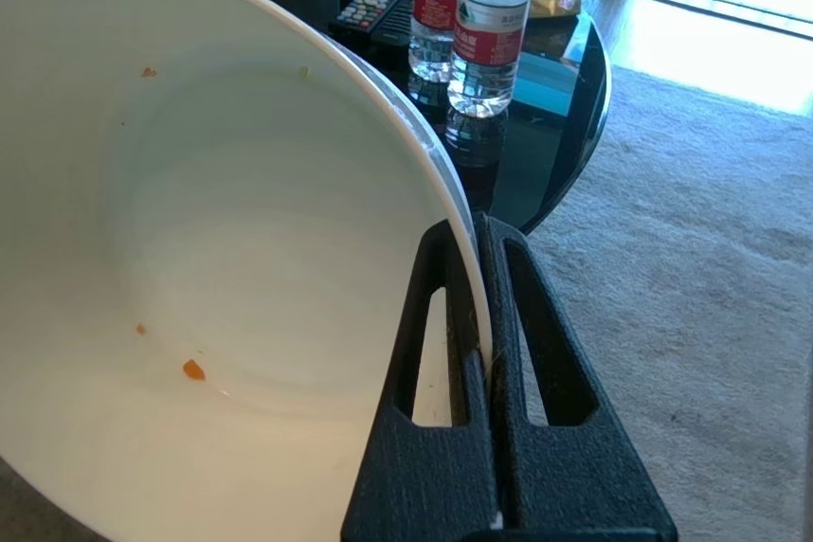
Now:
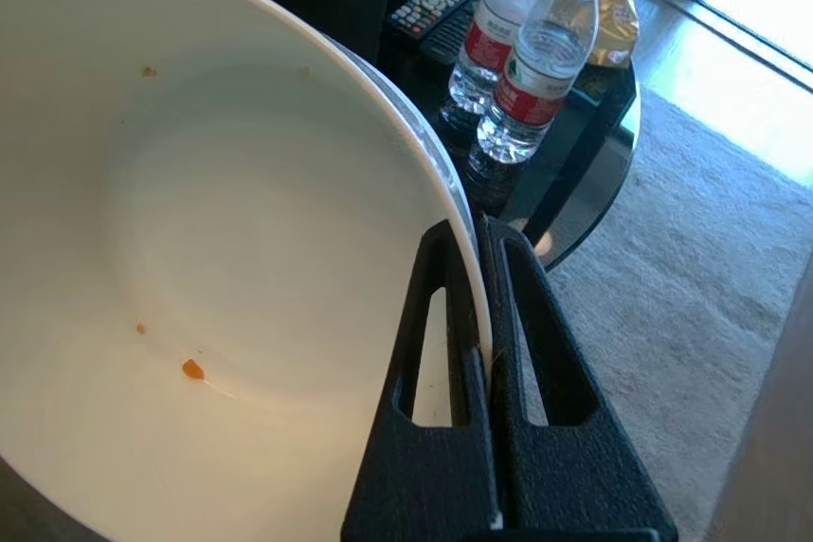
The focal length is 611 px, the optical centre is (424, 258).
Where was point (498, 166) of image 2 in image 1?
[478, 126]
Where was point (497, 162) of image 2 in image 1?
[475, 119]
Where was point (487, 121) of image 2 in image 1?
[455, 83]
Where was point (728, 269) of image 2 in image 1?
[743, 207]
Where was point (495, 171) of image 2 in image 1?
[476, 136]
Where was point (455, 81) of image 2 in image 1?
[415, 56]
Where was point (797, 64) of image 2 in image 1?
[749, 9]
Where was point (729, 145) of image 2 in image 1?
[706, 95]
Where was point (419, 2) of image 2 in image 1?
[361, 1]
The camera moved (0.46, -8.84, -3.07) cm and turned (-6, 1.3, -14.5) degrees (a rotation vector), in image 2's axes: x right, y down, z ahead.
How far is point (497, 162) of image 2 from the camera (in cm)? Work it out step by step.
Same point in image 1: (475, 119)
Lens distortion: small
With the camera's turn undone = (475, 119) rotated by (6, -1.3, 14.5) degrees = (505, 67)
Parallax in y = 67 − 162 = -95 px
Pixels from centre = 67 − 258 = -191 px
Depth = (focal length × move down − pixels from centre × move ahead) / parallax = (611 × (-8.84) − (-191) × (-3.07)) / (-95) = (-5401.24 − 586.37) / (-95) = -5987.61 / (-95) = 63.0 cm
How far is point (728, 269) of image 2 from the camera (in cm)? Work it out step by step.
Same point in image 1: (743, 207)
Lens distortion: small
With the camera's turn undone = (743, 207) rotated by (6, -1.3, 14.5) degrees = (739, 223)
Parallax in y = 223 − 269 = -46 px
Pixels from centre = 223 − 258 = -35 px
Depth = (focal length × move down − pixels from centre × move ahead) / parallax = (611 × (-8.84) − (-35) × (-3.07)) / (-46) = (-5401.24 − 107.45) / (-46) = -5508.69 / (-46) = 119.8 cm
